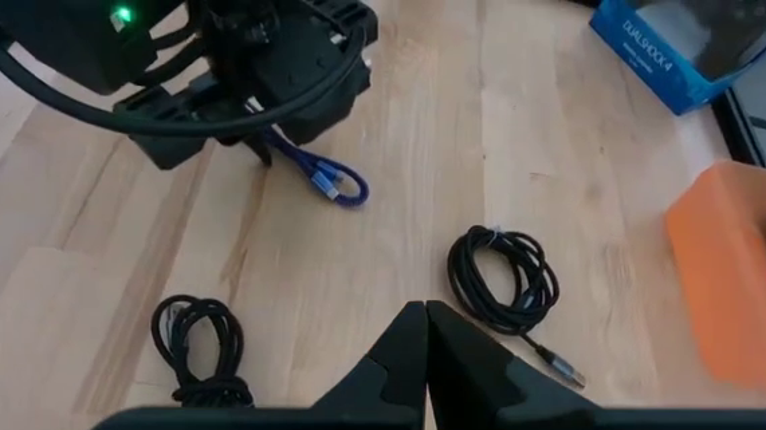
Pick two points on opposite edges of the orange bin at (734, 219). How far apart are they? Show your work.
Physical span: about 18.4 cm
Edges: (736, 162), (736, 382)
Span in the image = 382 - 162 = 220 px
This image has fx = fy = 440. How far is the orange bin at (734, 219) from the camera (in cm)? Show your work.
Distance = focal length * physical span / span in the image = 440 * 18.4 / 220 = 36.8 cm
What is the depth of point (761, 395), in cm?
34.5
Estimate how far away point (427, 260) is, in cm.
34.2
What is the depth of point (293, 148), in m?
0.354
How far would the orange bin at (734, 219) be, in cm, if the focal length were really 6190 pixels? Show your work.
Distance = focal length * physical span / span in the image = 6190 * 18.4 / 220 = 517.7 cm
